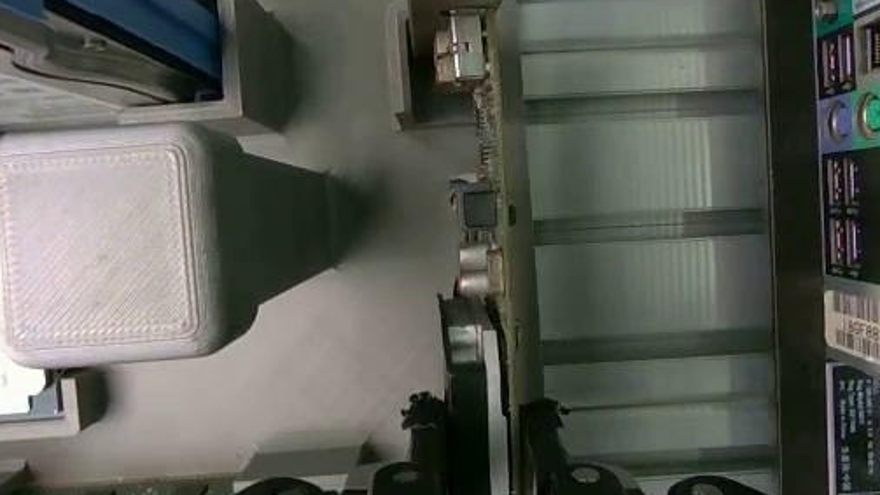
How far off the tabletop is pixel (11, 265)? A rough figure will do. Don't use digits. six inches
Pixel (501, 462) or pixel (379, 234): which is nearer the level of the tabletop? pixel (379, 234)
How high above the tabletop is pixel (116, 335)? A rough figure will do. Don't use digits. six inches
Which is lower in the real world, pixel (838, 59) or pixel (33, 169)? pixel (838, 59)
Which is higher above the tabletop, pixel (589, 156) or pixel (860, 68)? pixel (860, 68)
